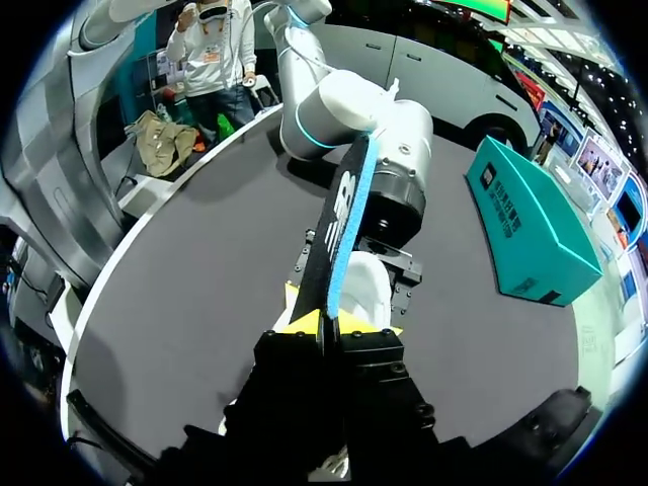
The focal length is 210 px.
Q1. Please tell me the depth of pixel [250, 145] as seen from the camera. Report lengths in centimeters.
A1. 46.5 cm.

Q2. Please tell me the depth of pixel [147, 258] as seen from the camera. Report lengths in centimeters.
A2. 24.1 cm.

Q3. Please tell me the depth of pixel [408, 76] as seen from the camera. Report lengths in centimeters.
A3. 170.0 cm.

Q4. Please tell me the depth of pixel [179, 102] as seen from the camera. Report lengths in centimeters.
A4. 150.5 cm.

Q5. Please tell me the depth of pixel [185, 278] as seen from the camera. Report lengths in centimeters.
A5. 23.5 cm.

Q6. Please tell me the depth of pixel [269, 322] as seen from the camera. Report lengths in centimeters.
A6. 21.8 cm.

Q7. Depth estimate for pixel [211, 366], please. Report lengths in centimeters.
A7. 17.4 cm.

